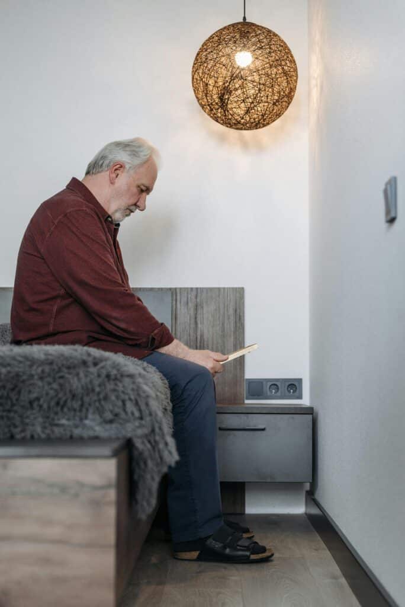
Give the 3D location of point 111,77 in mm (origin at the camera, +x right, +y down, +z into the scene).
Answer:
(-411, -1013, 2715)

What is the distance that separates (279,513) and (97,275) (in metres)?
1.41

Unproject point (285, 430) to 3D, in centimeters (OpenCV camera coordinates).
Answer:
(31, 47, 227)

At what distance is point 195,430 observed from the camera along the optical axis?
1.74 metres

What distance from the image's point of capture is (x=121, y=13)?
8.97 feet

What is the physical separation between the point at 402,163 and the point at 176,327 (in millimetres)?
1510

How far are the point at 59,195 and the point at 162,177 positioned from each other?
2.92 ft

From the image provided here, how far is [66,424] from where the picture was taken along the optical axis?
105 cm

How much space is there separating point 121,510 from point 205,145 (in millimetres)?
1995

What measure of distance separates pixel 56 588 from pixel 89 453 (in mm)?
217

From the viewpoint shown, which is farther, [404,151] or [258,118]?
[258,118]

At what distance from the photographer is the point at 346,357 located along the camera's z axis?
1.79 metres

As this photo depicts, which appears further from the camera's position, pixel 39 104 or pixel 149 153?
pixel 39 104

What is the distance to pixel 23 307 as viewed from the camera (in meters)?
1.74

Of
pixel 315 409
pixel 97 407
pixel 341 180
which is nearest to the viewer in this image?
pixel 97 407

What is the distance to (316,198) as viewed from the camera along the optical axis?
2.41 meters

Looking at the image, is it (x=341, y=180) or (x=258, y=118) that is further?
(x=258, y=118)

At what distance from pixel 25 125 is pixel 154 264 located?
85cm

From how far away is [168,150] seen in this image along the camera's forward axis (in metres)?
2.66

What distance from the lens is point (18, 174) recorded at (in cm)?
268

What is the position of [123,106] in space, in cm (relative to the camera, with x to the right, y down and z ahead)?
(-35, -88, 270)

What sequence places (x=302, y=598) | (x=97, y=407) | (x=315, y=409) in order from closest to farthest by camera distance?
(x=97, y=407)
(x=302, y=598)
(x=315, y=409)

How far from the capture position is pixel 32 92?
2.71 meters
